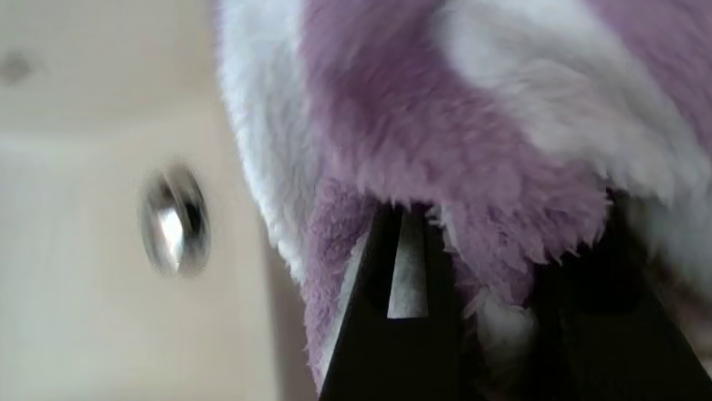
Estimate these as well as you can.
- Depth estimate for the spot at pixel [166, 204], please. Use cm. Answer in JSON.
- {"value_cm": 42.2}
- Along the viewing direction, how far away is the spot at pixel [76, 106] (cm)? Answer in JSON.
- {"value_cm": 44.9}
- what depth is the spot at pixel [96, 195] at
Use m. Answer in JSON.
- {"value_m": 0.525}
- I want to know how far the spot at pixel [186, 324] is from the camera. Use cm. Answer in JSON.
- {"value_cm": 43.1}
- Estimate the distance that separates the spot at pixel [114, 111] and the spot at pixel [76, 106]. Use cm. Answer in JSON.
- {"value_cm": 3.0}
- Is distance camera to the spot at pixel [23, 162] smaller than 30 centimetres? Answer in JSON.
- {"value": false}
